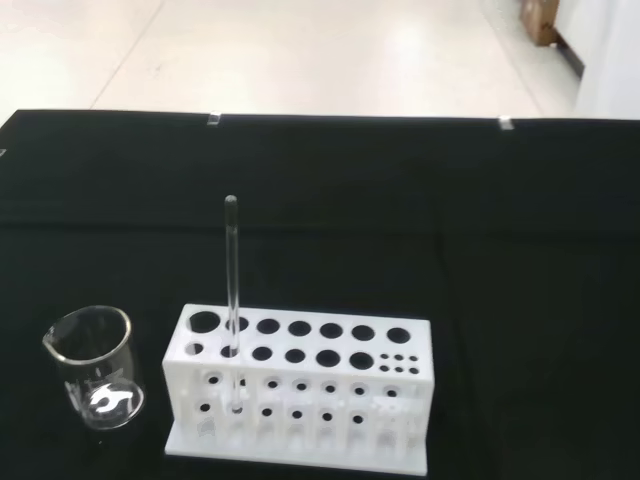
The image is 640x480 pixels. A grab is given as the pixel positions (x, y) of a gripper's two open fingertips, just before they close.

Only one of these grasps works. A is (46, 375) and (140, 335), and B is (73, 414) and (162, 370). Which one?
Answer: A

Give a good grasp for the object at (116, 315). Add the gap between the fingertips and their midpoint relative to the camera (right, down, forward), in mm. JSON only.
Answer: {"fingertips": [[41, 375], [145, 338]], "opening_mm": 90, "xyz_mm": [-202, 103, 546]}

